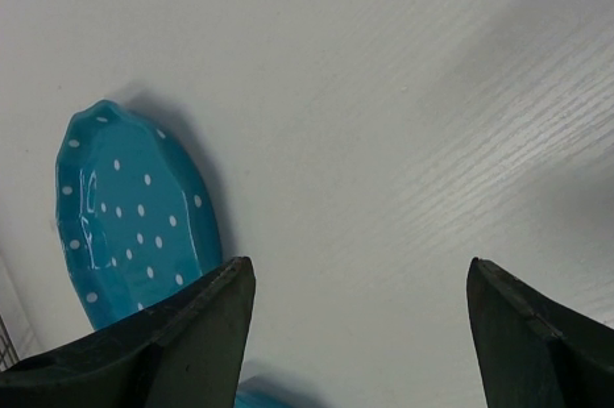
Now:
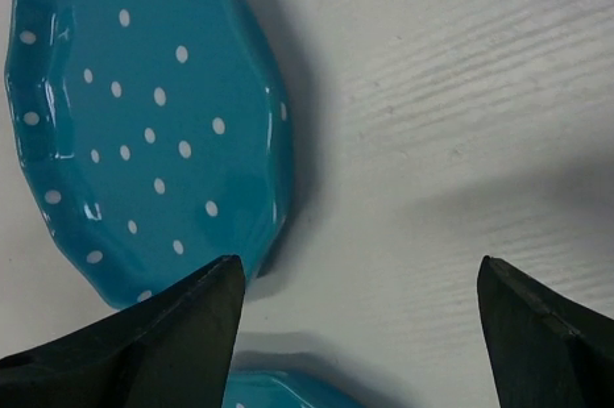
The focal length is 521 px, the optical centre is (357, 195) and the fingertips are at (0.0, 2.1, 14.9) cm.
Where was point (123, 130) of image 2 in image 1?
[126, 239]
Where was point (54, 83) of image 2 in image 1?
[86, 217]
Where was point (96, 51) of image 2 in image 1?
[105, 190]
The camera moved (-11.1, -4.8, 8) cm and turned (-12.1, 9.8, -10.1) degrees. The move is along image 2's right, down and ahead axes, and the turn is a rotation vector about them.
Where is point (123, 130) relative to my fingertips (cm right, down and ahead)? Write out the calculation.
In image 1: (126, 239)
Lens distortion: small
With the camera's turn undone = (126, 239) rotated by (12.1, -9.8, 10.1) degrees = (11, 73)
Disparity in x = 11 - 123 = -112 px
Pixels from centre = 11 - 357 = -346 px
Depth = (focal length · move right - pixels from centre · move ahead) / disparity = (521 · (-11.1) - (-346) · 8) / (-112) = (-5783.1 - (-2768)) / (-112) = -3015.1 / (-112) = 26.9 cm
Right of the camera = (x - centre x) · depth / focal length = (123 - 357) · 26.9 / 521 = -12.1 cm
Down from the camera = (y - centre y) · depth / focal length = (130 - 195) · 26.9 / 521 = -3.4 cm
From the fingertips = (right, down, depth) - fingertips = (-12.1, -3.4, 26.9) - (0.0, 2.1, 14.9) = (-12.1, -5.5, 12.0) cm
Between the fingers? no
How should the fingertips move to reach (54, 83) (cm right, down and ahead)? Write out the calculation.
In image 1: (86, 217)
Lens distortion: small
With the camera's turn undone = (86, 217) rotated by (12.1, -9.8, 10.1) degrees = (-38, 39)
Disparity in x = -38 - 54 = -92 px
Pixels from centre = -38 - 357 = -395 px
Depth = (focal length · move right - pixels from centre · move ahead) / disparity = (521 · (-11.1) - (-395) · 8) / (-92) = (-5783.1 - (-3160)) / (-92) = -2623.1 / (-92) = 28.5 cm
Right of the camera ≈ -16.8 cm
Down from the camera ≈ -6.2 cm
From the fingertips = (right, down, depth) - fingertips = (-16.8, -6.2, 28.5) - (0.0, 2.1, 14.9) = (-16.8, -8.3, 13.6) cm
Between the fingers? no
